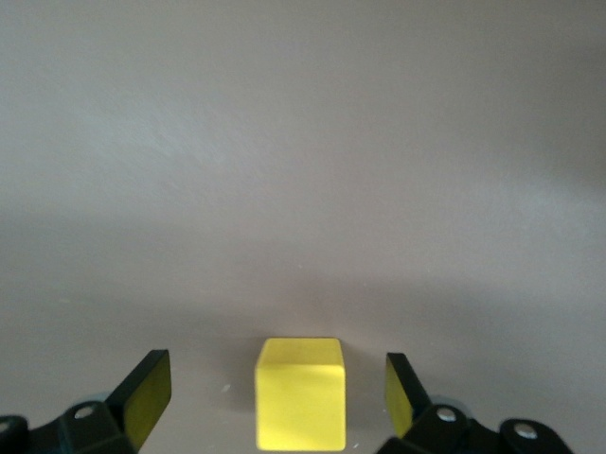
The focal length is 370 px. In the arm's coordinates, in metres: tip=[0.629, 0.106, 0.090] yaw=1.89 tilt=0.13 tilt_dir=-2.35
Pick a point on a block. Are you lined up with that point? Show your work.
Block: at (299, 393)
Where the gripper would land: (296, 314)
Gap right in the picture ≈ 0.005 m
Gap up in the picture ≈ -0.035 m
Picture right, in the arm's axes = (cos(yaw), sin(yaw)) = (cos(1.89), sin(1.89)) = (-0.314, 0.949)
Picture up, in the arm's axes = (-sin(yaw), cos(yaw)) = (-0.949, -0.314)
Move = gap right × picture right + gap up × picture up = 0.005 × (-0.314, 0.949) + (-0.035) × (-0.949, -0.314) = (0.032, 0.016) m
Goal = tip + move = (0.629, 0.106) + (0.032, 0.016) = (0.661, 0.122) m
Distance to move = √(0.032² + 0.016²) = 0.036 m
Lined up (within 0.02 m)? 0.036 ≥ 0.02, so no
